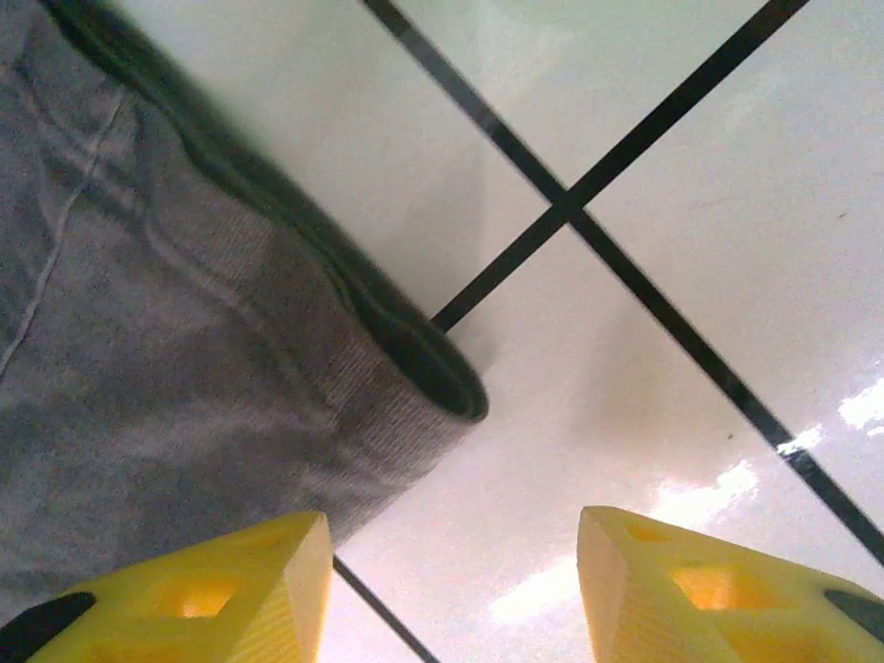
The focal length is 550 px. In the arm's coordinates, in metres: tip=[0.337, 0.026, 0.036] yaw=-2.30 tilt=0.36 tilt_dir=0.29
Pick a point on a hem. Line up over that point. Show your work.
Hem: at (370, 397)
Where the gripper would land: (488, 466)
Offset right in the picture ≈ -0.023 m
Offset up in the picture ≈ 0.015 m
Picture right, in the arm's axes = (cos(yaw), sin(yaw)) = (cos(-2.30), sin(-2.30)) = (-0.666, -0.746)
Picture up, in the arm's axes = (-sin(yaw), cos(yaw)) = (0.746, -0.666)
Move = offset right * picture right + offset up * picture up = -0.023 * (-0.666, -0.746) + 0.015 * (0.746, -0.666) = (0.027, 0.007) m
New position = tip + move = (0.337, 0.026) + (0.027, 0.007) = (0.364, 0.033) m
Distance to move = sqrt(0.027^2 + 0.007^2) = 0.028 m
Lined up before the move (within 0.02 m)? 0.028 >= 0.02, so no
